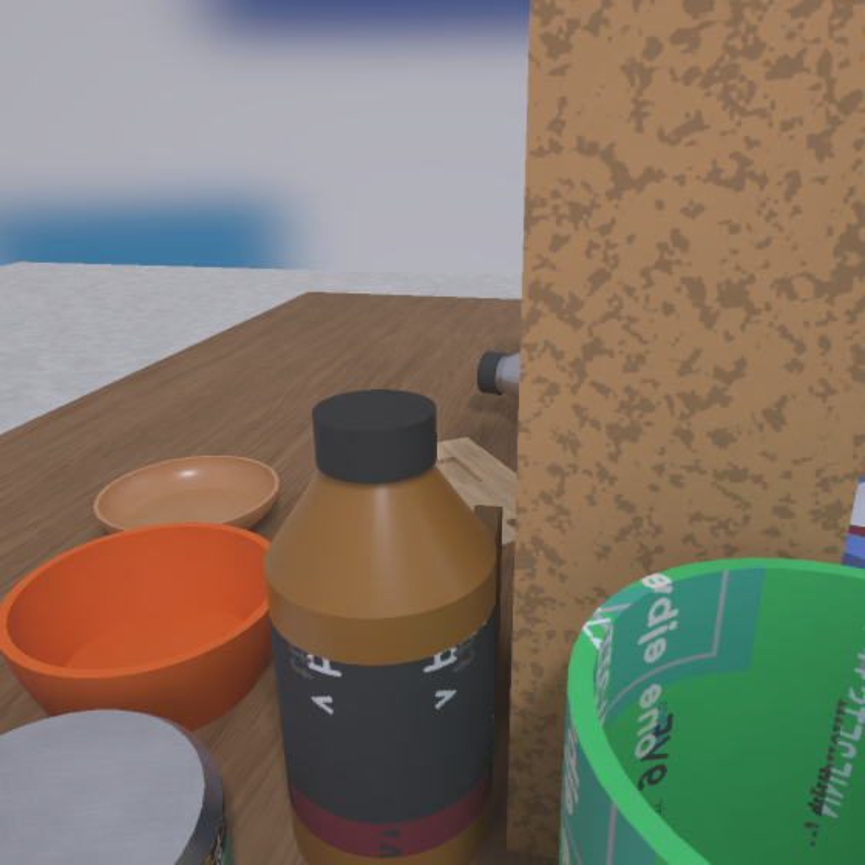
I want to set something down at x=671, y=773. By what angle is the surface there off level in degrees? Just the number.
89
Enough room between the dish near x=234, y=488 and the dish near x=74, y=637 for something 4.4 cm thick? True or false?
false
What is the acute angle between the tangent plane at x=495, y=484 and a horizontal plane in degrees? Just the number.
0
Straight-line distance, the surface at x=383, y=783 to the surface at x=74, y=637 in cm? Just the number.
16.9
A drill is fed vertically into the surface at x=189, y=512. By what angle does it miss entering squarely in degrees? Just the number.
0
